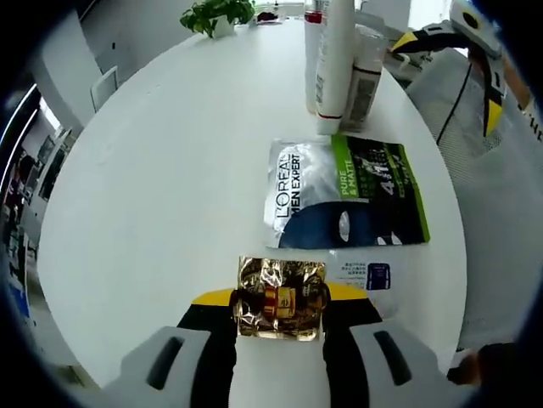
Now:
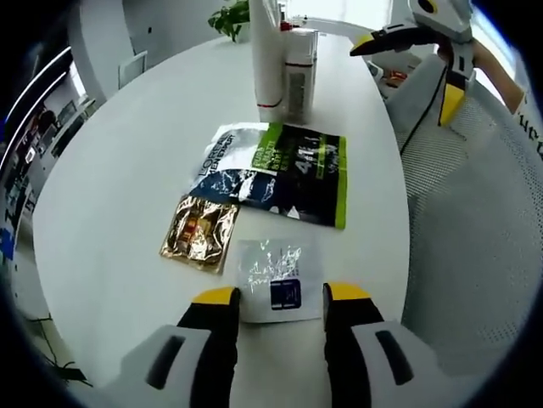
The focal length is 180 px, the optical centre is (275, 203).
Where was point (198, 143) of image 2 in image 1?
[250, 170]
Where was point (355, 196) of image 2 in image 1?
[428, 208]
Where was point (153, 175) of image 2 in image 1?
[201, 225]
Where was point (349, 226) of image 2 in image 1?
[431, 237]
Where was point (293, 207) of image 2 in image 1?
[392, 234]
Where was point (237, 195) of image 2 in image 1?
[338, 235]
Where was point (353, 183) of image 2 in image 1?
[424, 195]
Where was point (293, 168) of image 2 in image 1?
[382, 191]
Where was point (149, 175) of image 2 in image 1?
[195, 225]
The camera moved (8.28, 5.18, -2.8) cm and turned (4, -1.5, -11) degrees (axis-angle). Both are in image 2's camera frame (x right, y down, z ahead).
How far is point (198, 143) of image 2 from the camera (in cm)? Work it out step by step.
Same point in image 1: (250, 170)
Lens distortion: too large to triangulate
Estimated depth ≈ 20.3 cm
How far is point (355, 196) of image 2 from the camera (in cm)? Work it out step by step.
Same point in image 1: (428, 208)
Lens distortion: too large to triangulate
Estimated depth ≈ 15.9 cm
